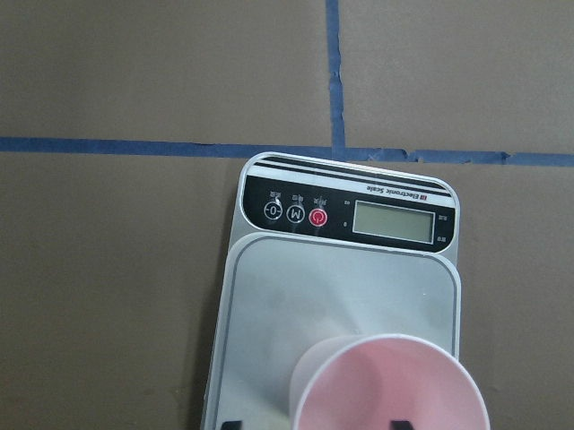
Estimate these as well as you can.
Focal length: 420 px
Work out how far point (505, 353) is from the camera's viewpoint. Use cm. 29.1 cm
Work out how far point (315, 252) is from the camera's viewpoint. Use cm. 25.3 cm
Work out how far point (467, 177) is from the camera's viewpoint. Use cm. 30.8 cm
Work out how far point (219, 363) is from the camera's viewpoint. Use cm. 23.6 cm
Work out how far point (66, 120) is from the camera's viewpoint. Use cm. 28.0 cm
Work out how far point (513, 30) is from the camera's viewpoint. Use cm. 33.2 cm
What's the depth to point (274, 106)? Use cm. 29.9 cm
